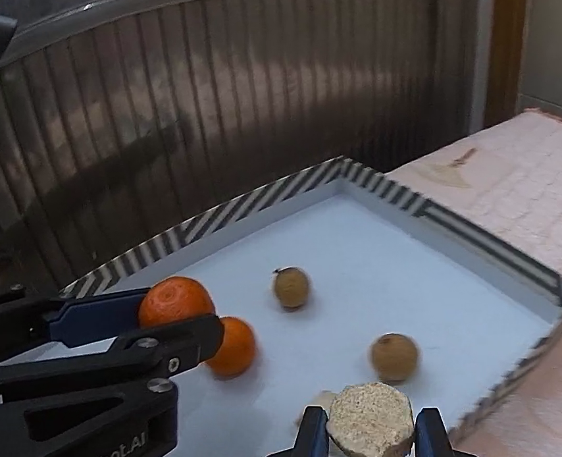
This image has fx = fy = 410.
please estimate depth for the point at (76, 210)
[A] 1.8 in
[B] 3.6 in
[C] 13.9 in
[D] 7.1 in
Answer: C
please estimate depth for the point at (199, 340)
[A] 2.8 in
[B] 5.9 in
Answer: B
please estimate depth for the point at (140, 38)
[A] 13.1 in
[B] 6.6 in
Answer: A
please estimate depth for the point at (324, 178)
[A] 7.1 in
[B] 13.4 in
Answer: B
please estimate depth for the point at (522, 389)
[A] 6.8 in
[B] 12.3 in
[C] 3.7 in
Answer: A
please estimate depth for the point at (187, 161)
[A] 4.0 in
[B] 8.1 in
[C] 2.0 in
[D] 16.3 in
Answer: D
